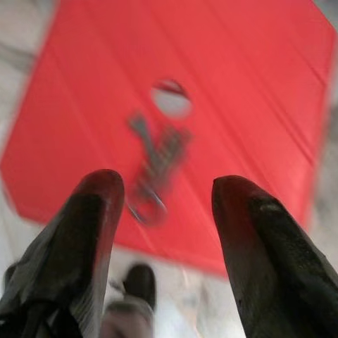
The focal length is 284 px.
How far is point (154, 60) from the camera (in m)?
0.240
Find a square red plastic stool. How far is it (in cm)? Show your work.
Pixel: (207, 92)
Edges: (25, 96), (317, 147)
Apparent span = √((317 - 25)² + (147 - 96)²) = 296 px
Actual span ≈ 24.4 cm
Depth = focal length × actual span / apparent span = 284 × 24.4 / 296 = 23.4 cm
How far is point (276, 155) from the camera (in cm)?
21.9
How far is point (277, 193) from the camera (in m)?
0.214
